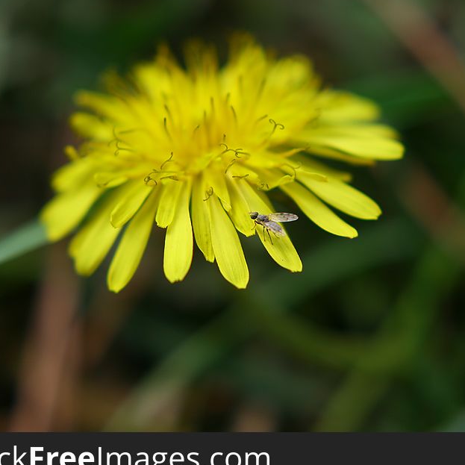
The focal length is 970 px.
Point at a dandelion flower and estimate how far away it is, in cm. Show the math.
Location: (211, 161)
Endpoints: (44, 209), (390, 128)
Size in pixels = √((390 - 44)² + (209 - 128)²) = 355 px
Physical size ≈ 3.7 cm
Depth = focal length × physical size / size in pixels = 970 × 3.7 / 355 = 10.1 cm
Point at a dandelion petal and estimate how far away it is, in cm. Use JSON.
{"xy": [179, 240], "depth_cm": 9.2}
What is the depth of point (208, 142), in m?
0.10
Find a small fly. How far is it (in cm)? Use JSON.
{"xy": [272, 222], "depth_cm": 9.2}
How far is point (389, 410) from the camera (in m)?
0.13
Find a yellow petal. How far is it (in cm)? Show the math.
Location: (353, 142)
Endpoints: (293, 137), (403, 145)
Size in pixels = √((403 - 293)² + (145 - 137)²) = 110 px
Physical size ≈ 1.2 cm
Depth = focal length × physical size / size in pixels = 970 × 1.2 / 110 = 10.6 cm
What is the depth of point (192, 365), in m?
0.13
